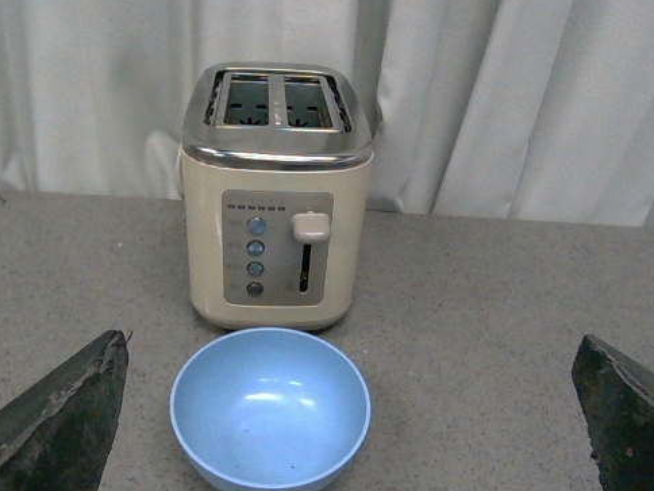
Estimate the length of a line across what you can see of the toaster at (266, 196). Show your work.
True size ≈ 14.2 cm
Endpoints: (184, 194), (365, 199)
Size in pixels = √((365 - 184)² + (199 - 194)²) = 181 px
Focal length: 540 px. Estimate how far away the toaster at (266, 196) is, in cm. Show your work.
Distance from the camera = focal length × true size / size in pixels = 540 × 14.2 / 181 = 42.4 cm
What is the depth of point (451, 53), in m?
0.60
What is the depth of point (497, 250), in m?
0.65
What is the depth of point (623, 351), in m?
0.51
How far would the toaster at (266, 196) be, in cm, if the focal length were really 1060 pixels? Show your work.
Distance from the camera = focal length × true size / size in pixels = 1060 × 14.2 / 181 = 83.2 cm
